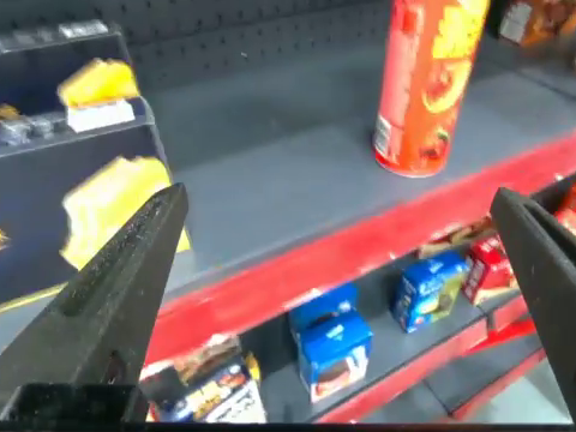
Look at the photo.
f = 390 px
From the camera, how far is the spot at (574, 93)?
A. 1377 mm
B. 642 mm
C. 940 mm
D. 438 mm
D. 438 mm

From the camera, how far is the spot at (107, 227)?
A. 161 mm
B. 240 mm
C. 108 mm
B. 240 mm

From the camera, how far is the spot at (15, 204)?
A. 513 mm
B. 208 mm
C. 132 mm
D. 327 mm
B. 208 mm

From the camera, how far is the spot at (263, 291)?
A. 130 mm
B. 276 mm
B. 276 mm

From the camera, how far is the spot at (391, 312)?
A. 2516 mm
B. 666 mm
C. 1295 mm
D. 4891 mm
B. 666 mm

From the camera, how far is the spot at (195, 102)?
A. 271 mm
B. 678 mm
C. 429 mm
C. 429 mm

